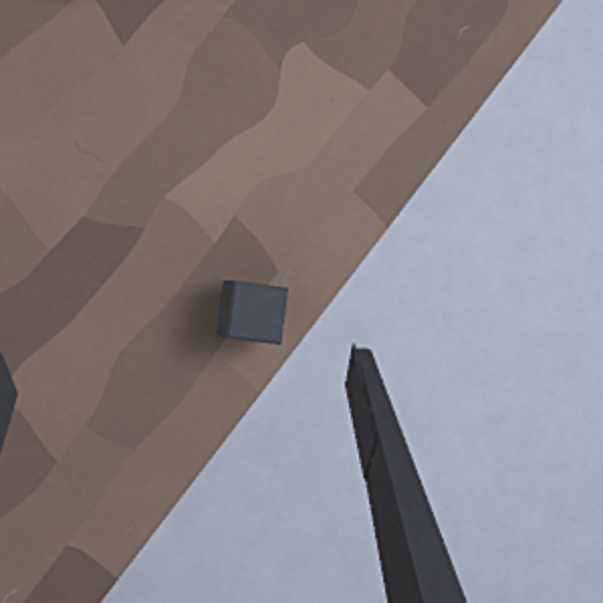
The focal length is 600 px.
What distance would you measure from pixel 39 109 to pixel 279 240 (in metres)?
0.130

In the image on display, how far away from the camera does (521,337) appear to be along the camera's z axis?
133.2 cm

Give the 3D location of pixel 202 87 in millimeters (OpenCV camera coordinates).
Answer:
(-50, -106, 287)

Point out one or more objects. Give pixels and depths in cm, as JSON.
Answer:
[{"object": "cube", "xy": [253, 311], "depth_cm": 27.1}]

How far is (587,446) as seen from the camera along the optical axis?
1.388 metres

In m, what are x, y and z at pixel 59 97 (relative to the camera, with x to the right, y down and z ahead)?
(-0.114, -0.096, 0.264)

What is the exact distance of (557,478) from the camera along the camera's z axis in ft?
4.476

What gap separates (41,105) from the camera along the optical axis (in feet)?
0.859

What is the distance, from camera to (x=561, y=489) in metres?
1.368

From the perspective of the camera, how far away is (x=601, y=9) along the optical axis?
139.0 cm

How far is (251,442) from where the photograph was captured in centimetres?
114.6

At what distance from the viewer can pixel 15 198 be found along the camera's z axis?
0.260 meters
